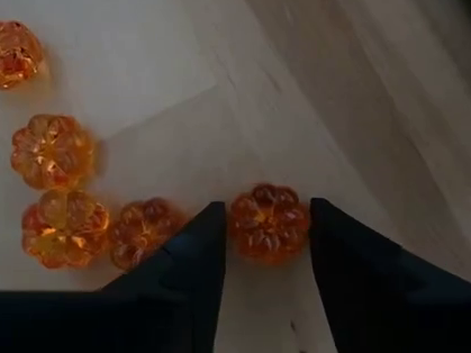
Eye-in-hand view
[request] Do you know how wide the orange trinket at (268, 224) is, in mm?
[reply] About 22 millimeters.
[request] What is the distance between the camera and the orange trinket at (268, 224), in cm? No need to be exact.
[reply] Around 10 centimeters.
